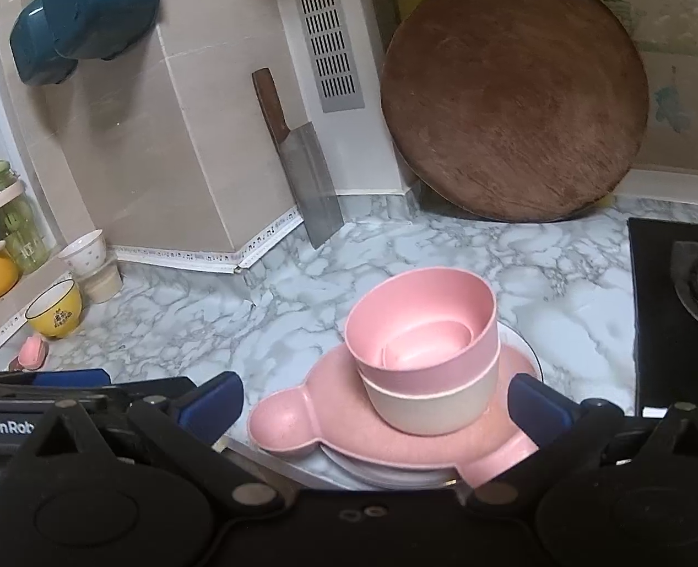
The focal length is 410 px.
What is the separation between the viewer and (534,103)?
0.459 meters

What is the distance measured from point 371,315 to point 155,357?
36.3 cm

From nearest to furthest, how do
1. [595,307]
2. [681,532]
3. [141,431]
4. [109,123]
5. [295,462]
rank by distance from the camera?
1. [681,532]
2. [141,431]
3. [295,462]
4. [595,307]
5. [109,123]

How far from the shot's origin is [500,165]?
0.534 metres

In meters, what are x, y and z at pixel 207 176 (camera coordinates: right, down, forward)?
(-0.184, -0.137, 0.496)

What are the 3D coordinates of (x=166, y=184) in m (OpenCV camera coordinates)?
(-0.268, -0.142, 0.545)

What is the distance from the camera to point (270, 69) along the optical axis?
55.7 cm

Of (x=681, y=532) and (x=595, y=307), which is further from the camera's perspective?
(x=595, y=307)

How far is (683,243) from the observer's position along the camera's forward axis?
1.086 feet

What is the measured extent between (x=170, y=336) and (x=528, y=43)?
2.065 ft

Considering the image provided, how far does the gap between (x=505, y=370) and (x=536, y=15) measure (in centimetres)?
41.8

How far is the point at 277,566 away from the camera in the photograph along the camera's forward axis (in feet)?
0.142

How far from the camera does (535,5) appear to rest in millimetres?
375

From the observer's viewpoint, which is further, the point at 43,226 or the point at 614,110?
the point at 43,226

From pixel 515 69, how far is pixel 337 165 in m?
0.339

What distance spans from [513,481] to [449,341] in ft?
0.822

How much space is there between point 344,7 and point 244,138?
0.799ft

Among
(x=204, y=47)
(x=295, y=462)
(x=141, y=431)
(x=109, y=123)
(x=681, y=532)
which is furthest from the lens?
(x=109, y=123)

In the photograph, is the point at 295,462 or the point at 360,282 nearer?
the point at 295,462

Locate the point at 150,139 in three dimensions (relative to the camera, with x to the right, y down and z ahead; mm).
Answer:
(-283, -200, 506)

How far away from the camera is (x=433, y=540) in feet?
0.156

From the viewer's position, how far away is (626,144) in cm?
43.3

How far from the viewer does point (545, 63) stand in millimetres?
419
